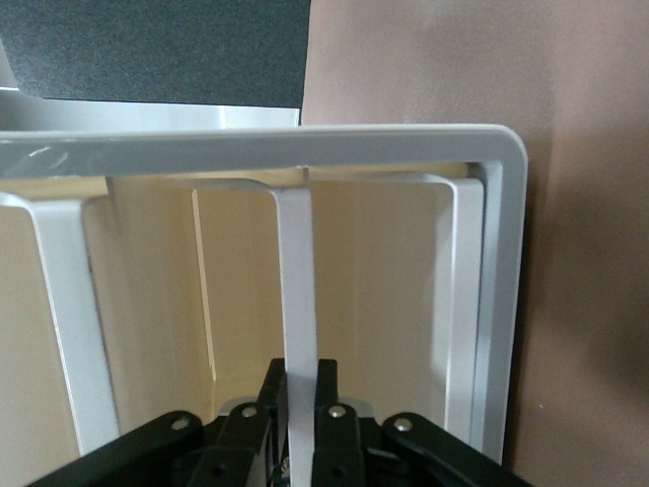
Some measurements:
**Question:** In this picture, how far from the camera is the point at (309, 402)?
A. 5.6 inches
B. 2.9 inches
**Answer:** A

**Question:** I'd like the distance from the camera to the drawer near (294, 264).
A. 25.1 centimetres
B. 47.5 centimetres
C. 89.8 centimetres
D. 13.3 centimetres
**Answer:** D

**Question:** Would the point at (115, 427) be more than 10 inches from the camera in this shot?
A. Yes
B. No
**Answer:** B

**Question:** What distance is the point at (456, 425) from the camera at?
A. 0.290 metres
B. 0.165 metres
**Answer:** B

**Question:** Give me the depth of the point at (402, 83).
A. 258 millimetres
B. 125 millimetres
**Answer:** A

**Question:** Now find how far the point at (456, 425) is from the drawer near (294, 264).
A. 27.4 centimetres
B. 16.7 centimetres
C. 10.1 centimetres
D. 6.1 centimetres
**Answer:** C

